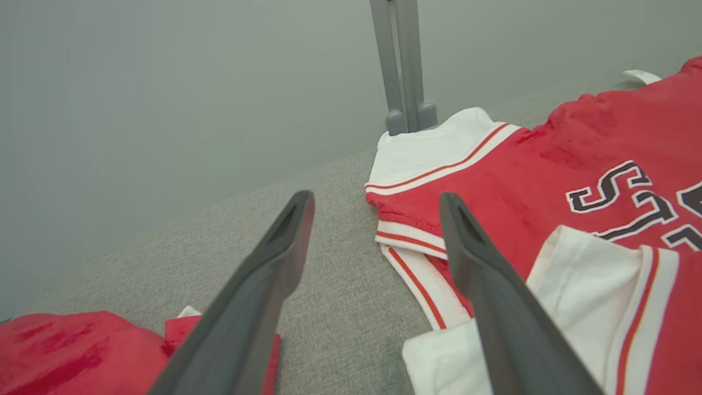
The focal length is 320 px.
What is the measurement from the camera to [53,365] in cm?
19.2

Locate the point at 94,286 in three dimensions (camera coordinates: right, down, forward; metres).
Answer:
(-0.236, 0.082, 0.296)

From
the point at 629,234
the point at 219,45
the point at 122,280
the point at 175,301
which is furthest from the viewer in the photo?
the point at 219,45

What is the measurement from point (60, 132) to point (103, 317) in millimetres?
452

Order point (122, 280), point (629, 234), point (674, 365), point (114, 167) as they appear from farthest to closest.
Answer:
point (114, 167)
point (122, 280)
point (629, 234)
point (674, 365)

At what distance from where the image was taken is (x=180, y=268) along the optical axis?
0.918 ft

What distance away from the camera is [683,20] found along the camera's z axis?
27.51 inches

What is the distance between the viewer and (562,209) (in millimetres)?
217

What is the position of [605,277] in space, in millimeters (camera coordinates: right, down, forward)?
(130, 41, 153)

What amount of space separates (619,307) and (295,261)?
16.8 centimetres

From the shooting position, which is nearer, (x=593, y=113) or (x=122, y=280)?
(x=593, y=113)

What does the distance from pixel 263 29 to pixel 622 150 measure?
0.499 m

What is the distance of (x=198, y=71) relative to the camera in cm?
51.0

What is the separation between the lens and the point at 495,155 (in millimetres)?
270

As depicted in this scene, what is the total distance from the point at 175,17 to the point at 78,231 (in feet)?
1.523

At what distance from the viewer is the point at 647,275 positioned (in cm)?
14.9

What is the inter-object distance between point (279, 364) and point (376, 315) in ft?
0.212

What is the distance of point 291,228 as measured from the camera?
9.0cm

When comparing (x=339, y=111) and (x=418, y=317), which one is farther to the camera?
(x=339, y=111)

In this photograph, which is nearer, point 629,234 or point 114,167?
point 629,234

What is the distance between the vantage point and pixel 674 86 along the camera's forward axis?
287mm

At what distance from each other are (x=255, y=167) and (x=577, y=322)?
0.594m

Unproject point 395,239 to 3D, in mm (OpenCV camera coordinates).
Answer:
(31, 29, 218)
